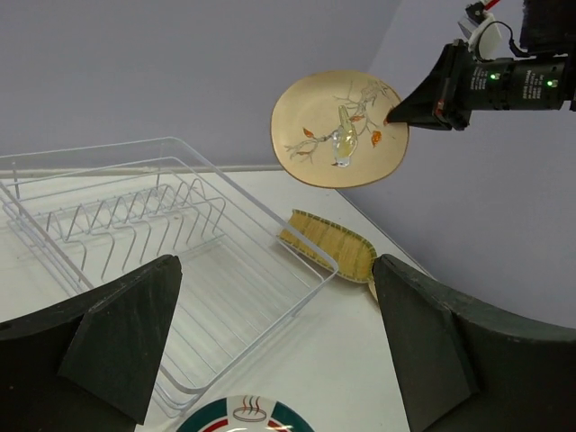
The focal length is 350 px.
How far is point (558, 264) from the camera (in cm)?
70.4
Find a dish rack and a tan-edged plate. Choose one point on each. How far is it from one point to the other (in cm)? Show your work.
Dish rack: pixel (132, 204), depth ≈ 63.6 cm
Tan-edged plate: pixel (335, 141), depth ≈ 51.2 cm
Gap across the image ≈ 36.2 cm
Depth gap = 63.6 - 51.2 = 12.4 cm
Straight-line distance = √(gap across the image² + depth gap²) = √(36.2² + 12.4²) = 38.3 cm
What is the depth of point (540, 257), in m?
0.726
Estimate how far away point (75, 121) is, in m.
0.615
